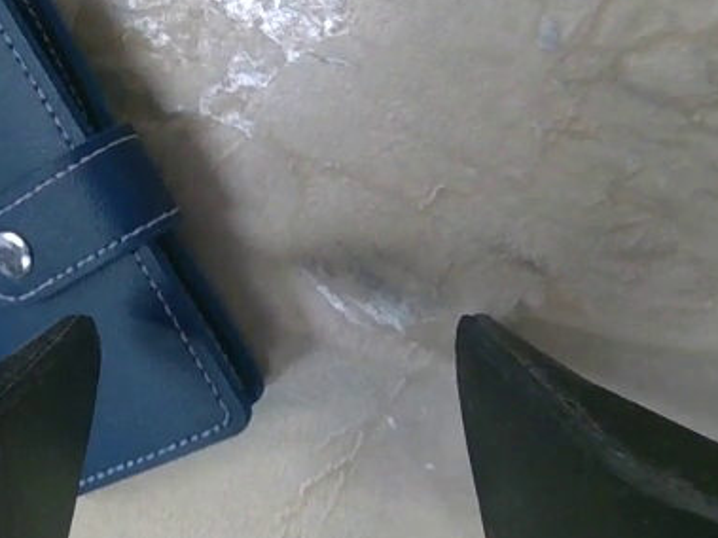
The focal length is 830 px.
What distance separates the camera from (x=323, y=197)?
159 millimetres

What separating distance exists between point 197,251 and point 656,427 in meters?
0.103

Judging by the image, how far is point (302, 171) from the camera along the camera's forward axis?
158 millimetres

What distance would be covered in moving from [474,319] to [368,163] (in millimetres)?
34

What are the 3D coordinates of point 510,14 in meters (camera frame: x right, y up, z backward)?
(0.025, 0.042, -0.138)

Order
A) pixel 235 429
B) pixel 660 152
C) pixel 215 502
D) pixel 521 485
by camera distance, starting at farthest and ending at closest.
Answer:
pixel 215 502 > pixel 235 429 > pixel 660 152 > pixel 521 485

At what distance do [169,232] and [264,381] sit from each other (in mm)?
39

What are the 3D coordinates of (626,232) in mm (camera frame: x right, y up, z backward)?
(45, 6, -144)

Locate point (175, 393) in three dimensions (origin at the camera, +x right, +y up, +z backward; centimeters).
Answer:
(-3.6, -2.4, -16.0)

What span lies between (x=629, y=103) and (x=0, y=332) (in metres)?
0.130

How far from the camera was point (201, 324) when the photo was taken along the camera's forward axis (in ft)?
0.515

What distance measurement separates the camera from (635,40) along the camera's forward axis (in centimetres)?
13.3

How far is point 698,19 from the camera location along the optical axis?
0.427ft

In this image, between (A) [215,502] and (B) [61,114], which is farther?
(A) [215,502]

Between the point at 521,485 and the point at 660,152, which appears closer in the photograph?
the point at 521,485

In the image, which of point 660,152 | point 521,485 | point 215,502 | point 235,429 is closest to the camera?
point 521,485

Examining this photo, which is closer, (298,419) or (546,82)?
(546,82)

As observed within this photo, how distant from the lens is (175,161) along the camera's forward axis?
0.543 feet

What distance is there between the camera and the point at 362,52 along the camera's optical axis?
0.482 ft

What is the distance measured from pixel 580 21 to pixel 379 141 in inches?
1.55

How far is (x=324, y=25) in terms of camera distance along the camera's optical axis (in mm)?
147

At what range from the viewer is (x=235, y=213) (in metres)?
0.165

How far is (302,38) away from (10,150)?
0.195 ft
